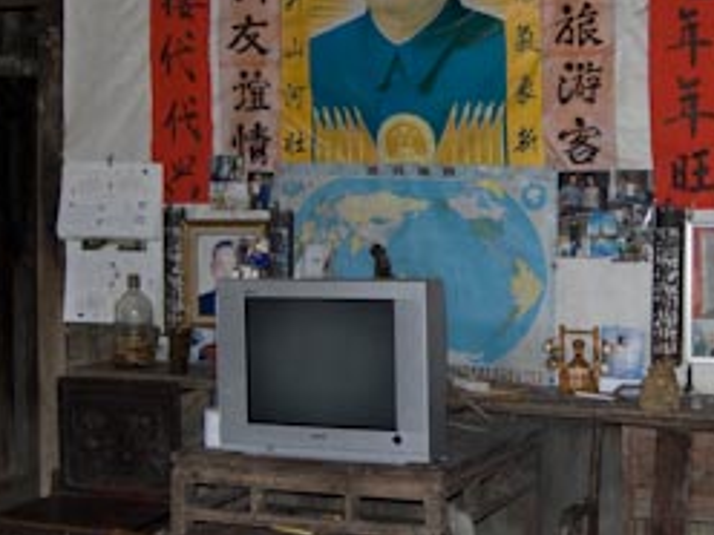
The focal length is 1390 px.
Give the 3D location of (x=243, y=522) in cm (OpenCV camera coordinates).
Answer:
(-40, 92, 515)

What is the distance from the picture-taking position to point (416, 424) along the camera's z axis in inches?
194

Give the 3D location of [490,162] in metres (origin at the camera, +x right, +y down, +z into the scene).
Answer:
(0.55, -0.43, 5.70)

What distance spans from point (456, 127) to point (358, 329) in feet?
3.68

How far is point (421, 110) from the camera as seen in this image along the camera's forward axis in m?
5.82

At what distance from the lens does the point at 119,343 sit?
643 centimetres

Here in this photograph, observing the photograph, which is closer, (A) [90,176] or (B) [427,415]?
(B) [427,415]

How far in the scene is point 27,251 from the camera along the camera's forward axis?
28.8 feet

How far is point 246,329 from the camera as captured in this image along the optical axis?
209 inches

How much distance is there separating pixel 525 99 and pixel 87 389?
2.27 meters

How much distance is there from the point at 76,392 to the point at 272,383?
130 cm

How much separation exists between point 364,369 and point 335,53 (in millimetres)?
1603

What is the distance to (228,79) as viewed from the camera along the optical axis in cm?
626

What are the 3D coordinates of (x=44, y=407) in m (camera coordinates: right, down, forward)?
(-1.46, 0.65, 6.80)

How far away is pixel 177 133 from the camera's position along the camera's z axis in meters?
6.40

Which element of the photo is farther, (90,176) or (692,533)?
(90,176)

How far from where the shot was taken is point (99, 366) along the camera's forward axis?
649cm

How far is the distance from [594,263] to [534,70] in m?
0.82

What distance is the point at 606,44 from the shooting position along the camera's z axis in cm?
547

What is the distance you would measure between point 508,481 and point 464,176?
4.15 feet
